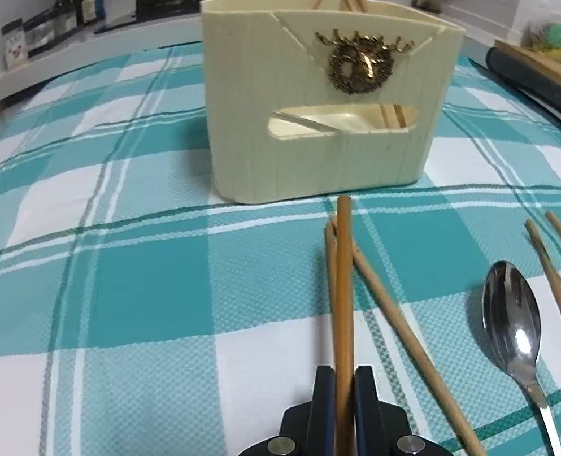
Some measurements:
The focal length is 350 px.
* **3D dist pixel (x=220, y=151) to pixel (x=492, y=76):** 60 centimetres
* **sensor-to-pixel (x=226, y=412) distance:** 13 centimetres
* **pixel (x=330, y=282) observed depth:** 18 centimetres
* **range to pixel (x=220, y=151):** 21 centimetres
